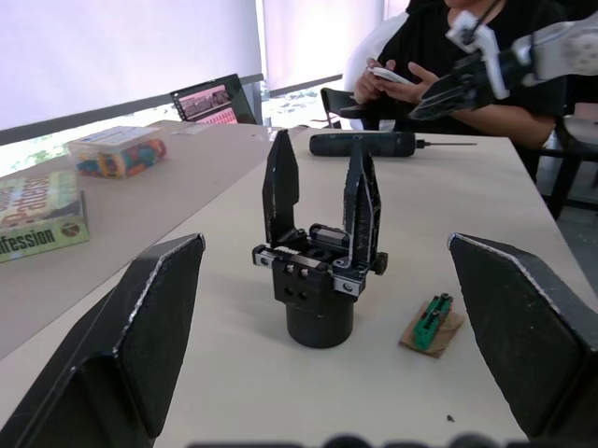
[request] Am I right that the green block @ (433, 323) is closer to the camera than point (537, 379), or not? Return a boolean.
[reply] False
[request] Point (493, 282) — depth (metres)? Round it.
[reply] The depth is 0.08 metres.
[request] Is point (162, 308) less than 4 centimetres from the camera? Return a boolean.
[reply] False
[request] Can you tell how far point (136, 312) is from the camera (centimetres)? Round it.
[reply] That's 6 centimetres.
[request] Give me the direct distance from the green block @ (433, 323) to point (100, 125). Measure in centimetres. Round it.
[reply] It comes to 89 centimetres.
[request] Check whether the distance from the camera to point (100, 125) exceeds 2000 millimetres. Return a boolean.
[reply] False
